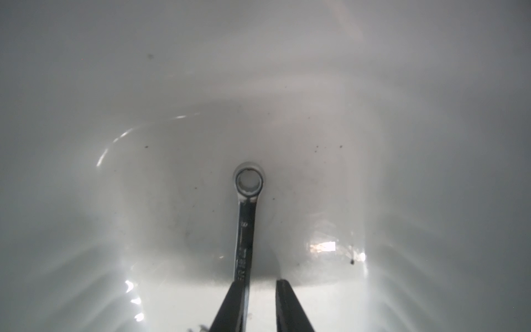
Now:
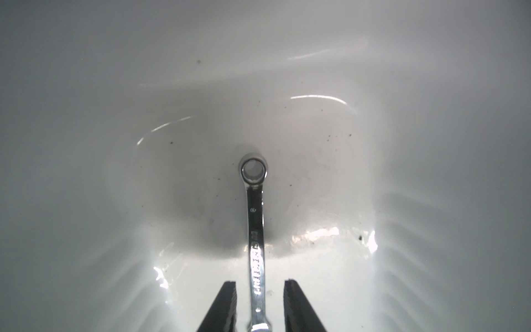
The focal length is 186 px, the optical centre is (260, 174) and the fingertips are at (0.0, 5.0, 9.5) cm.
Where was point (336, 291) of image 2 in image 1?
[325, 320]
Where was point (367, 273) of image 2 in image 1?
[359, 302]
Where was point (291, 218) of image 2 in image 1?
[275, 235]
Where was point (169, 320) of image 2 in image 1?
out of view
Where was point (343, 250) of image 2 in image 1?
[333, 274]
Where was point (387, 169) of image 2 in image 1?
[381, 186]
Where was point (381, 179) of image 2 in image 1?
[371, 197]
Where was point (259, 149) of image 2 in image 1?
[251, 158]
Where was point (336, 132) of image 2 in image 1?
[324, 142]
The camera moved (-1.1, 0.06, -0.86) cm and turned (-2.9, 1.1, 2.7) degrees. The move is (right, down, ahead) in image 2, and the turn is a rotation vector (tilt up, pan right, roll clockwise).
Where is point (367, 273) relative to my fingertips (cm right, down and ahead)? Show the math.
Match in image 1: (359, 302)
Lens distortion: small
Without the rotation = (359, 302) rotated by (2.9, -1.1, -2.7) degrees = (357, 283)
Parallax in x = 357 - 367 = -10 px
Pixels from centre = 357 - 260 = 97 px
Depth = (focal length * move right - pixels from centre * move ahead) / parallax = (186 * (-1.1) - 97 * (-0.86)) / (-10) = (-204.6 - (-83.42)) / (-10) = -121.18 / (-10) = 12.1 cm
Right of the camera ~ 6.9 cm
Down from the camera ~ 6.0 cm
From the fingertips = (right, down, depth) - fingertips = (6.9, 6.0, 12.1) - (0.0, 5.0, 9.5) = (6.9, 1.0, 2.6) cm
Is that point where the fingertips would close? no
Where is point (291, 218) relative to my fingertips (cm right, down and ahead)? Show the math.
Match in image 1: (275, 235)
Lens distortion: small
Without the rotation = (275, 235) rotated by (2.9, -1.1, -2.7) degrees = (274, 224)
Parallax in x = 274 - 291 = -17 px
Pixels from centre = 274 - 260 = 14 px
Depth = (focal length * move right - pixels from centre * move ahead) / parallax = (186 * (-1.1) - 14 * (-0.86)) / (-17) = (-204.6 - (-12.04)) / (-17) = -192.56 / (-17) = 11.3 cm
Right of the camera ~ 1.9 cm
Down from the camera ~ 2.5 cm
From the fingertips = (right, down, depth) - fingertips = (1.9, 2.5, 11.3) - (0.0, 5.0, 9.5) = (1.9, -2.5, 1.8) cm
Is that point where the fingertips would close? no
